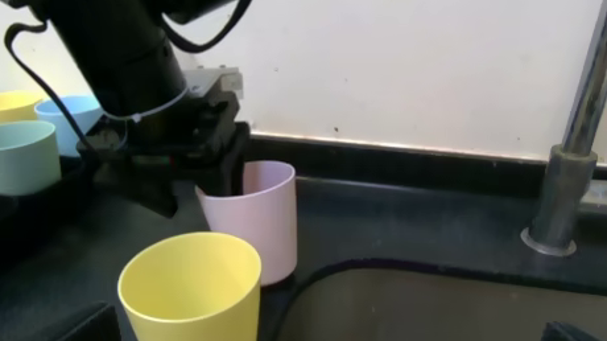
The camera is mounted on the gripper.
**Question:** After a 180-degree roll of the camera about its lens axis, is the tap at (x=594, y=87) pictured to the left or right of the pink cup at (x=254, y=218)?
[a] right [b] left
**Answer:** b

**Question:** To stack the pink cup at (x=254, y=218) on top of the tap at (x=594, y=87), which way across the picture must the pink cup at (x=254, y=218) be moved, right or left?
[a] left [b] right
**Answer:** b

